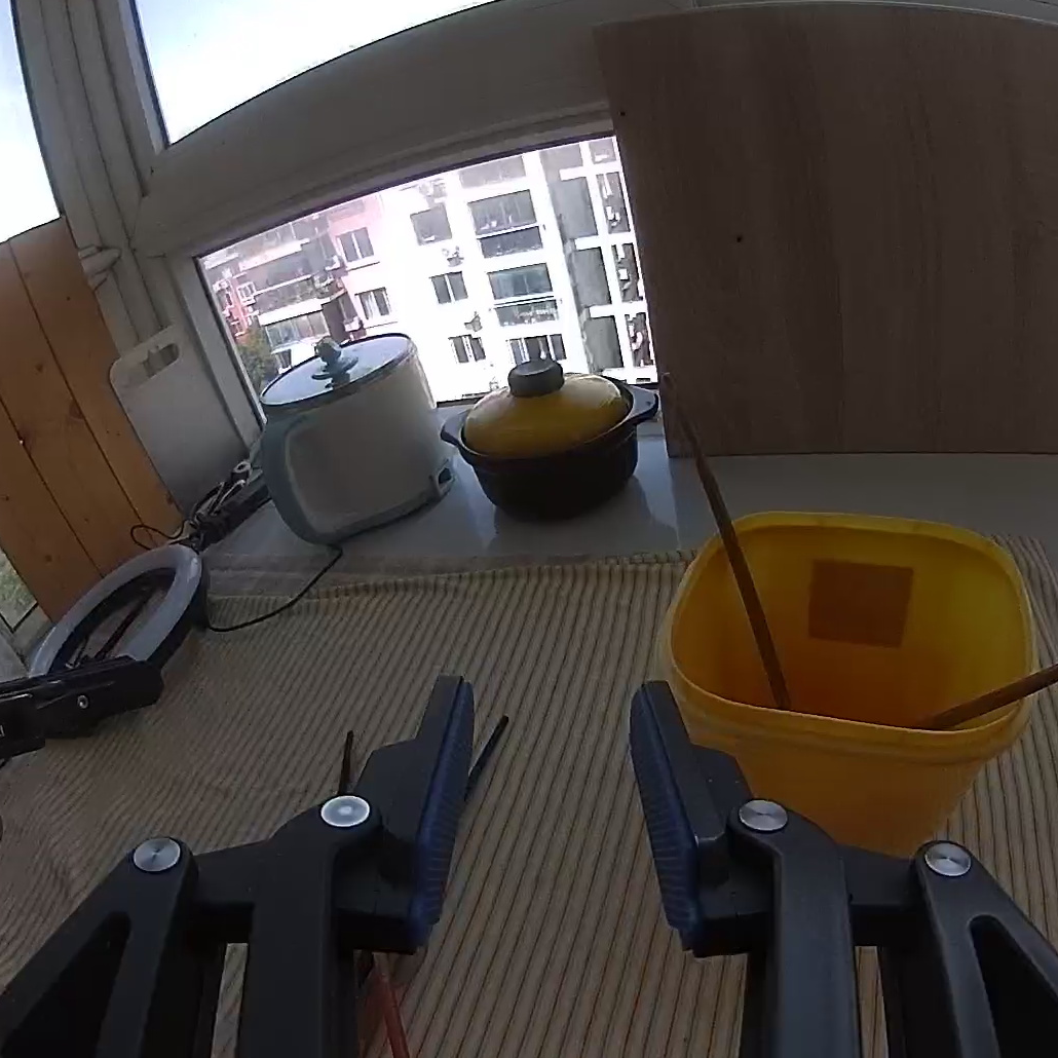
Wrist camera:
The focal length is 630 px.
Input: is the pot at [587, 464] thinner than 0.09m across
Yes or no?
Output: No
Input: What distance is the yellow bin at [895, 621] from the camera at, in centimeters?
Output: 26.8cm
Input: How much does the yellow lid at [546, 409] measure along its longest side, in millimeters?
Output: 141mm
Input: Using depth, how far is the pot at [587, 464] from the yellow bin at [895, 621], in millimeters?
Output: 302mm
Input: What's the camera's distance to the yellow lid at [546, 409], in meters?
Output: 0.530m
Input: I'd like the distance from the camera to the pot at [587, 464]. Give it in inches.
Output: 20.5in
